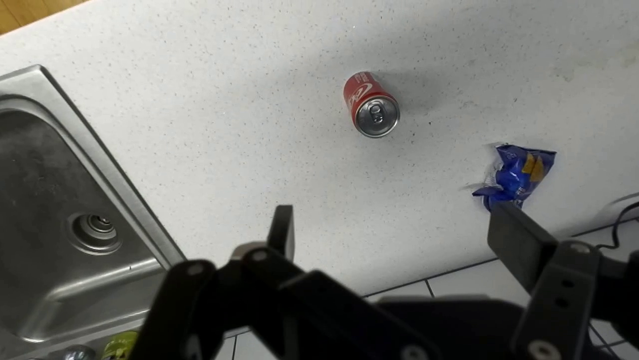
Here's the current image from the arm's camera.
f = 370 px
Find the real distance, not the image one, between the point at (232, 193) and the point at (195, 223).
8.9 cm
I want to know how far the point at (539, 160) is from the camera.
53.5 cm
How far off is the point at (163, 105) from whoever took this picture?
50.6 cm
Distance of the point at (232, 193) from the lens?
58.4 cm
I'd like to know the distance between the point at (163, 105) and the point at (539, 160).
54.2 cm
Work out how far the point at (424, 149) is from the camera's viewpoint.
56.4 cm
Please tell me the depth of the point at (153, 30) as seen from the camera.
45.7 cm
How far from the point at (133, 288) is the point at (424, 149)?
64.6 cm
